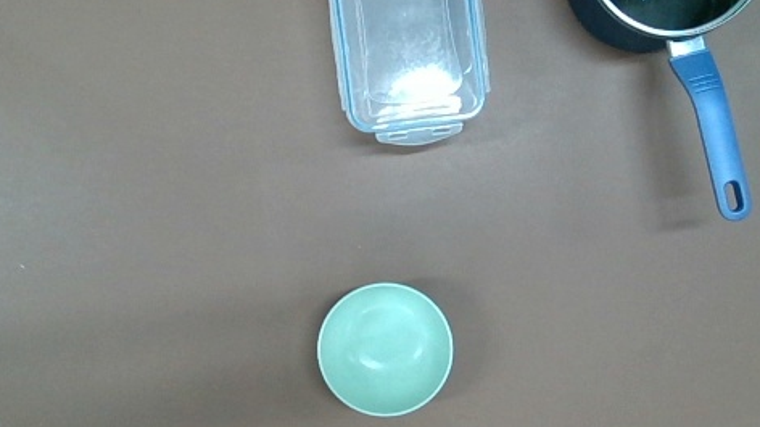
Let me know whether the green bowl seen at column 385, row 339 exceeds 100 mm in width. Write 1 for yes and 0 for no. 1
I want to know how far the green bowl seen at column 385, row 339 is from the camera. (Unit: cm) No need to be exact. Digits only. 66
